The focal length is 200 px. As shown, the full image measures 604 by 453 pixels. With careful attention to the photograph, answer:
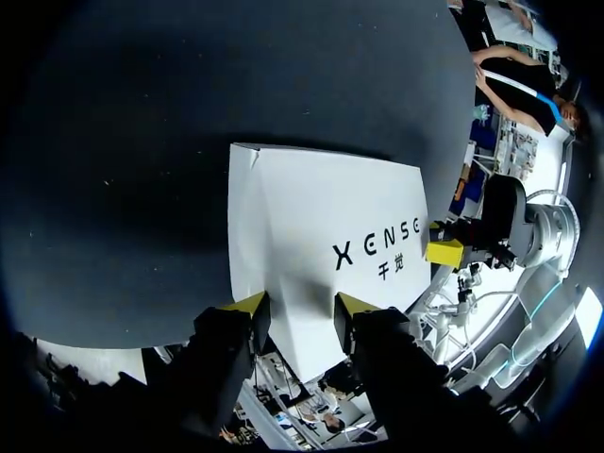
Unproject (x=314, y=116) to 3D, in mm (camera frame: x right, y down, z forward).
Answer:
(9, -84, 143)

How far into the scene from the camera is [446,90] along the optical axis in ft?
0.793

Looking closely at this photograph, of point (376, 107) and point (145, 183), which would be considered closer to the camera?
point (145, 183)

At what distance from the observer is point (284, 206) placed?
0.316 feet

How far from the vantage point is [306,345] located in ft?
0.326

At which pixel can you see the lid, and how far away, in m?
[321,227], 0.107 m

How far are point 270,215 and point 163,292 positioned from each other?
12.9 cm

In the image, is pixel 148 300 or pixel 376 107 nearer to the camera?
pixel 148 300

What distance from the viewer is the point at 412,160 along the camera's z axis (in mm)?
255

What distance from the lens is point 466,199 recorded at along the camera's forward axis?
10.586 feet

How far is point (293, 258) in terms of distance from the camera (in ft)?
0.321

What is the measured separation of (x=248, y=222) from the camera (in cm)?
10.8

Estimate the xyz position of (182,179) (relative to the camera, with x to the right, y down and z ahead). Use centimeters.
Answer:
(-7.9, -2.7, 11.1)

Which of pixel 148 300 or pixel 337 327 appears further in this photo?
pixel 148 300

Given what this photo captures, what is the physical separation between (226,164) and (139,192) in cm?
6.4

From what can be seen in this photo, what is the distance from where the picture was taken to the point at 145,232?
0.108 metres

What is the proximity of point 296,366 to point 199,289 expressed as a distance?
0.109 meters

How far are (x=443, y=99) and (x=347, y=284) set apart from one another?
0.368 metres
